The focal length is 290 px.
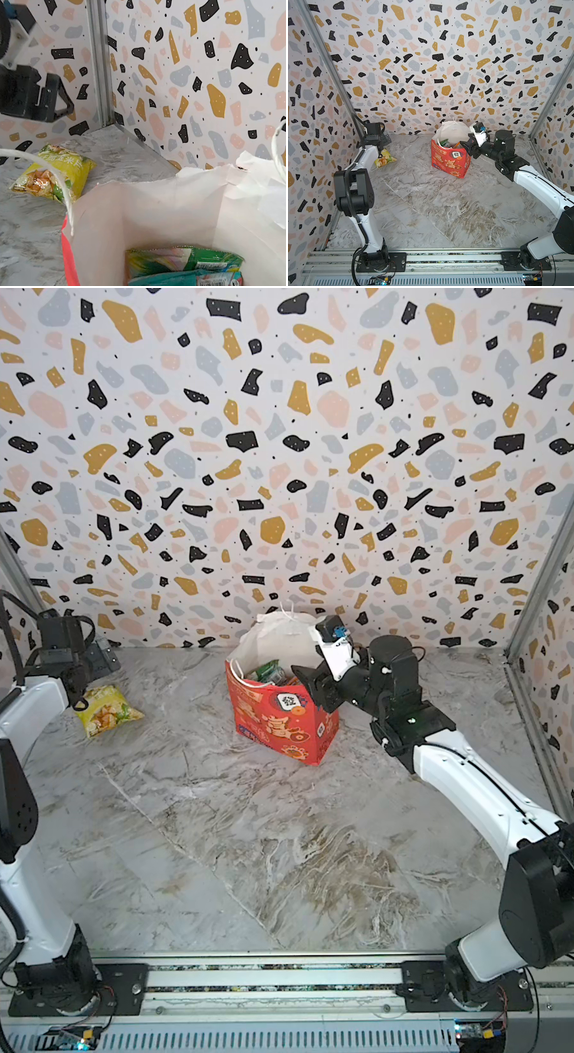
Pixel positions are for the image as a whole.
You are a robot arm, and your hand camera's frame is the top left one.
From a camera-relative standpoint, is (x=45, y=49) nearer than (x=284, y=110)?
No

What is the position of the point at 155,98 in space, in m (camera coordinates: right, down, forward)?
(0.034, -0.093, 0.685)

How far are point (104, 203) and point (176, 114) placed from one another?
16.46 inches

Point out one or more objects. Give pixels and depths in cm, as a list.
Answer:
- green packet (185, 259): 31.6 cm

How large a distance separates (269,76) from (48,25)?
1.650 ft

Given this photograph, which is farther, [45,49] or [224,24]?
[45,49]

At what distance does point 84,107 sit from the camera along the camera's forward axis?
83.1 centimetres

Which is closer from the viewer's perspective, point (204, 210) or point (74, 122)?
point (204, 210)

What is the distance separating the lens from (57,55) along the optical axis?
2.425 ft

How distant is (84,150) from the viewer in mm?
734

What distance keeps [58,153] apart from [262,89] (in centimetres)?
43.8

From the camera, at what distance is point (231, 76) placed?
0.493 meters

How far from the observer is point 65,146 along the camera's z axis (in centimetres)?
74.3

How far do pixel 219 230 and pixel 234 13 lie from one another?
0.320 meters

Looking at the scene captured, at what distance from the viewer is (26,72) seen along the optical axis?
41.0 centimetres

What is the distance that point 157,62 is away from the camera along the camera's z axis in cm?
64.2

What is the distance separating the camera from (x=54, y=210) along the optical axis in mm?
572

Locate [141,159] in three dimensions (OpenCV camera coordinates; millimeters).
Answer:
(1, 40, 703)
